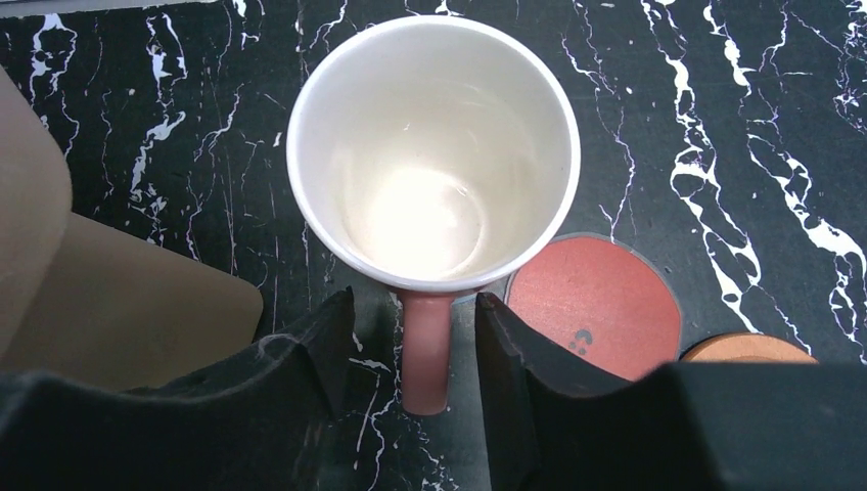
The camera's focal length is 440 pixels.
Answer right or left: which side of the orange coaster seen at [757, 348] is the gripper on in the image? left
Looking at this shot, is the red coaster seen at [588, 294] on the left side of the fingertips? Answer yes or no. no
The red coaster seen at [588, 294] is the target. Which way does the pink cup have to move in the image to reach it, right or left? right
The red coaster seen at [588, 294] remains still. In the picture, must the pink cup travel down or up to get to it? down
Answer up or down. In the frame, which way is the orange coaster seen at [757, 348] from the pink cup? down
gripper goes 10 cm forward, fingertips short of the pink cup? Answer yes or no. no
